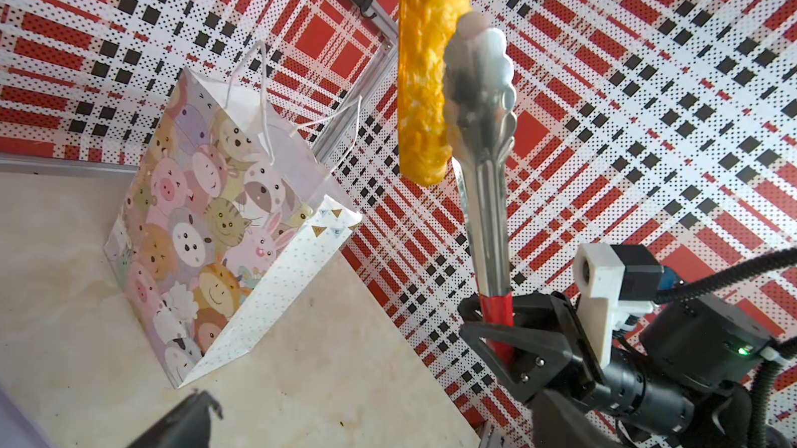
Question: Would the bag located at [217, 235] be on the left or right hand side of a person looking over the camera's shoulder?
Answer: Left.

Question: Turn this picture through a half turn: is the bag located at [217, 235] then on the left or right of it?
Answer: Right.

